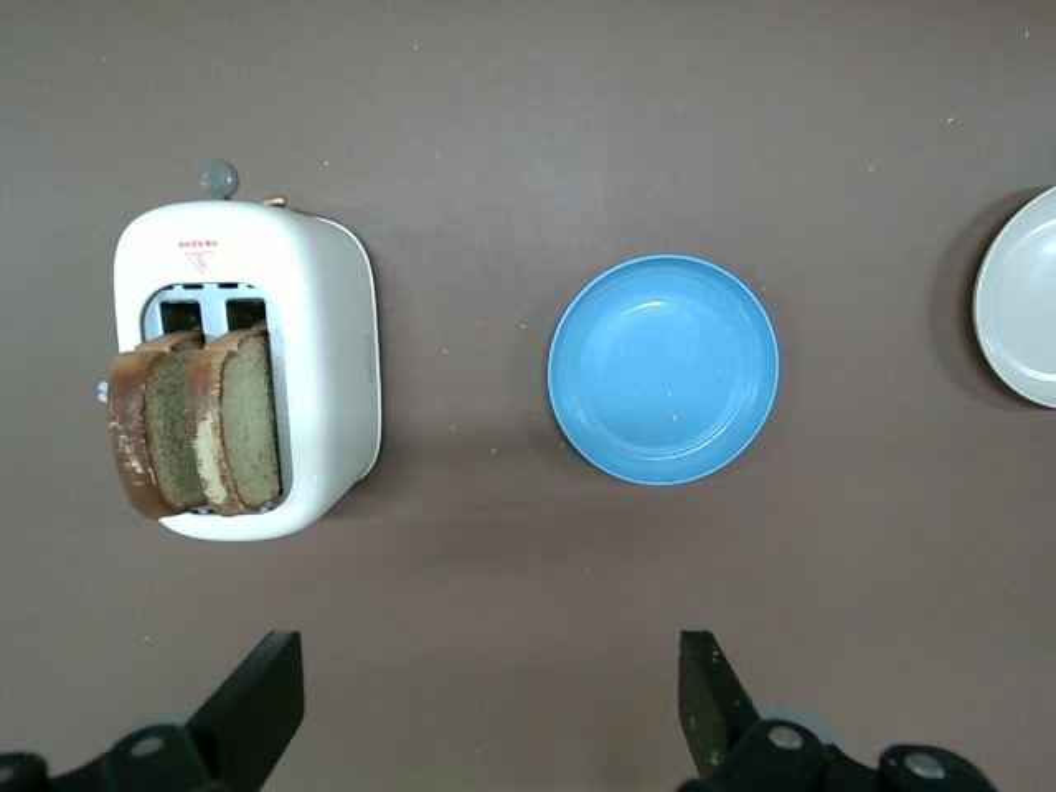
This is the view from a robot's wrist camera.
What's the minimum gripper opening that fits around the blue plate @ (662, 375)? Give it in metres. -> 0.198 metres
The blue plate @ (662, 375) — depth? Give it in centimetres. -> 56.4 centimetres
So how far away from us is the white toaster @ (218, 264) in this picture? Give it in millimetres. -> 393 millimetres
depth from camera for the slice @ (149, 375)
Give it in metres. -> 0.351 metres
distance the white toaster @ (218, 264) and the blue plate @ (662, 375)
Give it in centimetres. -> 35.8 centimetres
